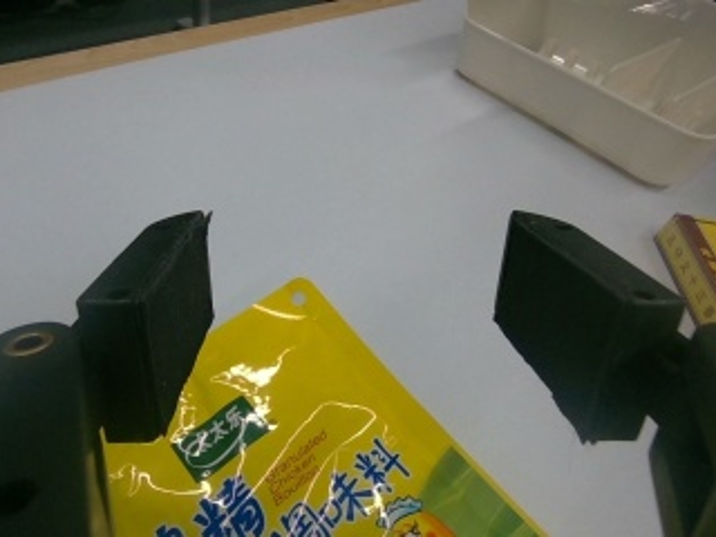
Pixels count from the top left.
Depth-wise, which is further back, point 126,48 or point 513,390?
=> Point 126,48.
How far does point 681,419 lie from the point of view of this shot? Measure in mm.
=> 72 mm.
What's the camera depth reading for point 191,296? Measure in mm.
=> 91 mm.
is point 511,146 nearer to camera compared to point 611,330
Answer yes or no.
=> No.
Could you tell me how far apart point 191,296 and point 681,419 really are? Measure in mm.
=> 82 mm.
